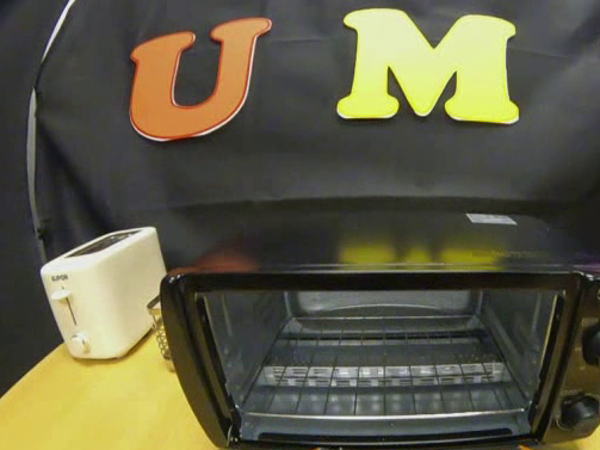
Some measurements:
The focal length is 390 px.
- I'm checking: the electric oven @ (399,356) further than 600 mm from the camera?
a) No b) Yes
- a
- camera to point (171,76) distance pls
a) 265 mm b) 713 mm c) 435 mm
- b
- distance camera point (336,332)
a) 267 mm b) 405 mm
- b
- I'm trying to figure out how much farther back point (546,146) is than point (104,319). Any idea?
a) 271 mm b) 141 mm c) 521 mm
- b
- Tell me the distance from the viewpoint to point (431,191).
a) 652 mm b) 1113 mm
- a
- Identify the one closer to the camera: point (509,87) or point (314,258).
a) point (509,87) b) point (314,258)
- b
